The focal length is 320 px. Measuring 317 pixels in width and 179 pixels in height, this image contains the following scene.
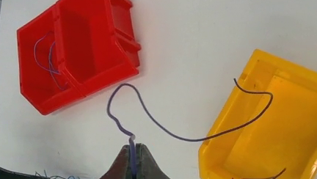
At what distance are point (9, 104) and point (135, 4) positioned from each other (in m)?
0.402

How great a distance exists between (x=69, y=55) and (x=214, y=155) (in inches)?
12.29

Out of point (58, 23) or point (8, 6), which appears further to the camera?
point (8, 6)

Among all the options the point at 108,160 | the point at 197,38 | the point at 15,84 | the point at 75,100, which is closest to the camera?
the point at 197,38

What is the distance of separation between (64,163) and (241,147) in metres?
0.348

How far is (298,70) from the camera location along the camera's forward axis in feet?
1.149

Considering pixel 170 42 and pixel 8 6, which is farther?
pixel 8 6

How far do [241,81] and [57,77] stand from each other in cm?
41.7

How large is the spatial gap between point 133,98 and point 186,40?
13.3 centimetres

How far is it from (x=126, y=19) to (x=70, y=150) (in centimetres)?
27.2

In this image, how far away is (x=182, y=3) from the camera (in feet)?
1.774

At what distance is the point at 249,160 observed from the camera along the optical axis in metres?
0.430

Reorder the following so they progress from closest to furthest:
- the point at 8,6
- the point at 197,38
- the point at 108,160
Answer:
1. the point at 197,38
2. the point at 108,160
3. the point at 8,6

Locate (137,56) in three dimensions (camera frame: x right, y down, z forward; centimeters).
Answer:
(-4.1, -5.9, 55.9)

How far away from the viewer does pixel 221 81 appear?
0.476 m

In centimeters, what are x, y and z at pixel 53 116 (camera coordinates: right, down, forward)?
(-22.5, 5.7, 65.0)

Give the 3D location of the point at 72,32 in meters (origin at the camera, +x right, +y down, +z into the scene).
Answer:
(-0.163, -0.107, 0.586)

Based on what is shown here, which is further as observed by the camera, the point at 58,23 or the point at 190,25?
the point at 58,23

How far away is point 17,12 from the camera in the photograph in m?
0.798

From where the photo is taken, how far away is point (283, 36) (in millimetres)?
443

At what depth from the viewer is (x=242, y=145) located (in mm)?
437

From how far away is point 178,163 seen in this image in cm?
48.4

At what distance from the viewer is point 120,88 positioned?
571 millimetres
